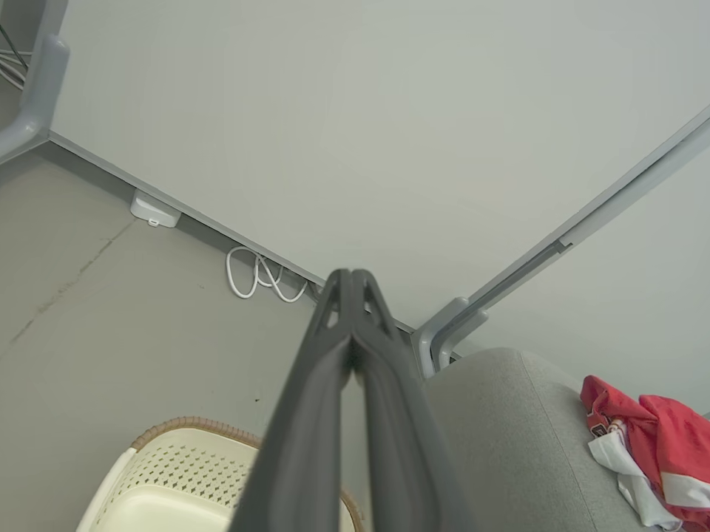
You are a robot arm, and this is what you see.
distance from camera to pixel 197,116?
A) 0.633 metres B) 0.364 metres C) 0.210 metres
A) 0.633 metres
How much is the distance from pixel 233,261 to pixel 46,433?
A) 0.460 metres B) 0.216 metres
A) 0.460 metres
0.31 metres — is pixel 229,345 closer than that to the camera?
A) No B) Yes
A) No
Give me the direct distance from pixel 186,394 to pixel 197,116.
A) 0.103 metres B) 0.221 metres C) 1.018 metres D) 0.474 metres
D) 0.474 metres
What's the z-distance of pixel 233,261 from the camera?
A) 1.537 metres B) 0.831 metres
B) 0.831 metres
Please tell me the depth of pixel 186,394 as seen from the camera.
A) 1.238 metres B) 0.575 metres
B) 0.575 metres
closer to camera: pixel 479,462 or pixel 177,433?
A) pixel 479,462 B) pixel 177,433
B) pixel 177,433
